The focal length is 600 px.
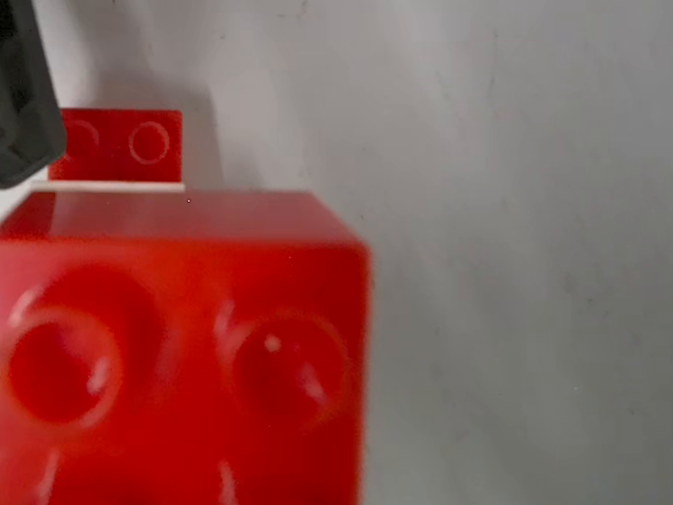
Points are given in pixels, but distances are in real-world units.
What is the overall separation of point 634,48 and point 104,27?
5.60 inches

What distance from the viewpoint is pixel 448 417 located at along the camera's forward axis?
0.182 metres

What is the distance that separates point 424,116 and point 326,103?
1.03 inches

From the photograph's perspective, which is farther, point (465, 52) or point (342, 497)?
point (465, 52)

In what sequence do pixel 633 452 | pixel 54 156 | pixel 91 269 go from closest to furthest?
pixel 91 269 → pixel 54 156 → pixel 633 452

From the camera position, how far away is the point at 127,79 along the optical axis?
0.145 m

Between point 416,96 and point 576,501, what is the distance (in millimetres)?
107

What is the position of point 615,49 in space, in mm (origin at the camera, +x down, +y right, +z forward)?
(-52, 71, 186)

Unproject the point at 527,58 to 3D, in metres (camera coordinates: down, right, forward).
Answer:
(-0.049, 0.048, 0.178)

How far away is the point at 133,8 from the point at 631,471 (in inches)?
6.78

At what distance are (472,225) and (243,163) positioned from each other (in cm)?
6.2

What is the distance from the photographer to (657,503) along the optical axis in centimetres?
20.1

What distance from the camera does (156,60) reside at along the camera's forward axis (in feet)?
0.482

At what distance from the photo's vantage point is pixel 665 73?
0.191 metres

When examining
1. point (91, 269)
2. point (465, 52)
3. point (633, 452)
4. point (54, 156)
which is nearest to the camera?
point (91, 269)

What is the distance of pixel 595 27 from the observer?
0.183 metres

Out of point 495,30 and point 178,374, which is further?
point 495,30

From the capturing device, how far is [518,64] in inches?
6.99

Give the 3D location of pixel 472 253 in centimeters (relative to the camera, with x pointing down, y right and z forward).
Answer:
(-0.1, 3.2, 17.9)

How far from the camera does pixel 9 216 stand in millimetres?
59

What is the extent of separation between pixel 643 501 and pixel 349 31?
138 millimetres

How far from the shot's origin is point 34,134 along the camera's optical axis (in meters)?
0.098
